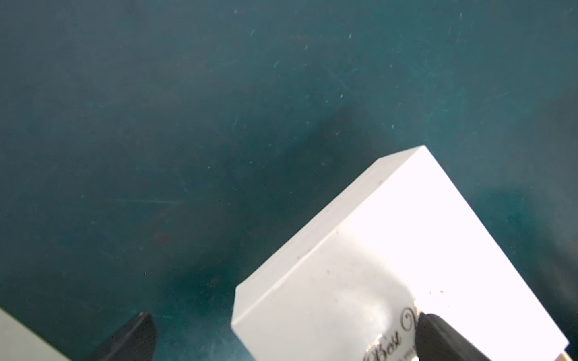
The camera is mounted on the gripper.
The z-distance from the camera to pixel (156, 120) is 12.0cm.
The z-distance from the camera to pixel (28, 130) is 11.3cm.
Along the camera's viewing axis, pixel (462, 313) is 9.4cm out.
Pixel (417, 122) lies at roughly 13.5cm from the camera.
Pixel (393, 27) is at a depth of 13.7cm.
